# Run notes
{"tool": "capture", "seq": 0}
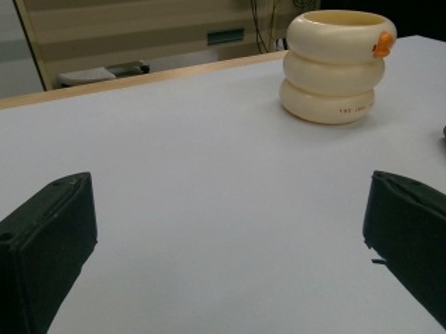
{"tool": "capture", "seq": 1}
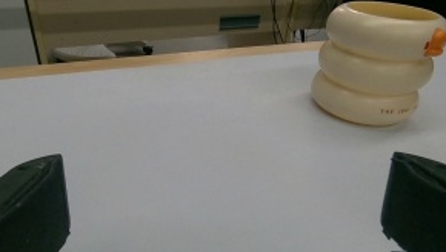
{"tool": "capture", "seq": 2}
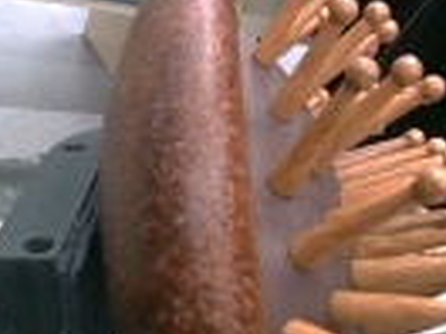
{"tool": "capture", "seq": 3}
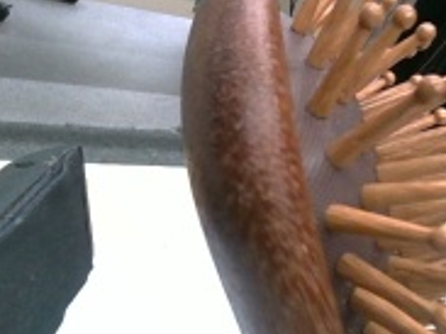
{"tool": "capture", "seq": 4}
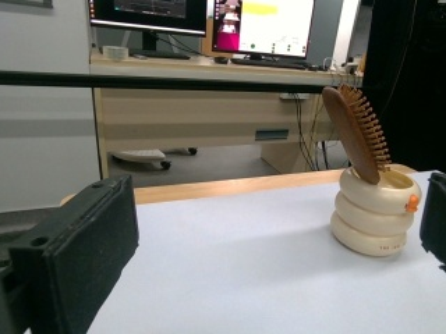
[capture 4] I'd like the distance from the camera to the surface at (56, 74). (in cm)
From where the picture was taken, the surface at (56, 74) is about 100.2 cm away.
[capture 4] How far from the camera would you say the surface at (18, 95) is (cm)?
The z-distance from the camera to the surface at (18, 95) is 125.0 cm.
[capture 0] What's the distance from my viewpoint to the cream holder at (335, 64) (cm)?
The z-distance from the camera to the cream holder at (335, 64) is 29.8 cm.
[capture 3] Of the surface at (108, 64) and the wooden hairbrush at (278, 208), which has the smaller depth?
Of the wooden hairbrush at (278, 208) and the surface at (108, 64), the one nearer the lens is the wooden hairbrush at (278, 208).
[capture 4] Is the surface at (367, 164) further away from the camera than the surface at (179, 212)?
No
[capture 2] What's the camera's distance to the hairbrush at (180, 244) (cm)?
The camera sees the hairbrush at (180, 244) at a depth of 7.0 cm.
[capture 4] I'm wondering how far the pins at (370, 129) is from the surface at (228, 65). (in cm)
The estimated distance from the pins at (370, 129) to the surface at (228, 65) is 137.6 cm.
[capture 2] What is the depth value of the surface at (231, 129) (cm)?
The scene depth at the surface at (231, 129) is 7.5 cm.
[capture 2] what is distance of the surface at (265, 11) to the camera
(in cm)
The z-distance from the camera to the surface at (265, 11) is 161.0 cm.
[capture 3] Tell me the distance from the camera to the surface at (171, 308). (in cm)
The surface at (171, 308) appears at a camera distance of 28.5 cm.
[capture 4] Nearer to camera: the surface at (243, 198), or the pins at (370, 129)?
Measured from the camera, the closer of the surface at (243, 198) and the pins at (370, 129) is the pins at (370, 129).
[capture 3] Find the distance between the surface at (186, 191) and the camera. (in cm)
The scene depth at the surface at (186, 191) is 37.3 cm.
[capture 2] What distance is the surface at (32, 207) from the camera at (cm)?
The surface at (32, 207) has a depth from the camera of 8.7 cm.
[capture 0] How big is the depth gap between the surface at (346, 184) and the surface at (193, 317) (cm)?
The distance from the camera to the surface at (346, 184) minus the distance to the surface at (193, 317) comes out to 9.6 cm.
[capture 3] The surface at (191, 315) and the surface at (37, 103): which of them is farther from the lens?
Between the surface at (191, 315) and the surface at (37, 103), the greater distance from the camera belongs to the surface at (37, 103).
